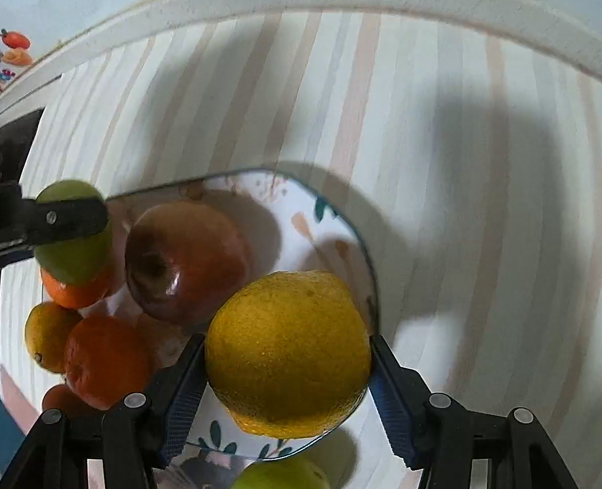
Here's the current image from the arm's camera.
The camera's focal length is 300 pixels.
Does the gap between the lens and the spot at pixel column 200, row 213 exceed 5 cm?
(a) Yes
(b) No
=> (a) Yes
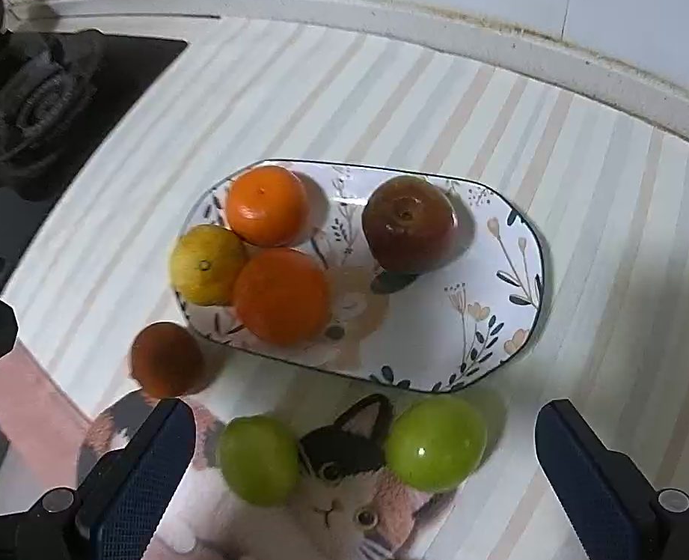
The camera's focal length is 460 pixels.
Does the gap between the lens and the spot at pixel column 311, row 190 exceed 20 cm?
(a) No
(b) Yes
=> (b) Yes
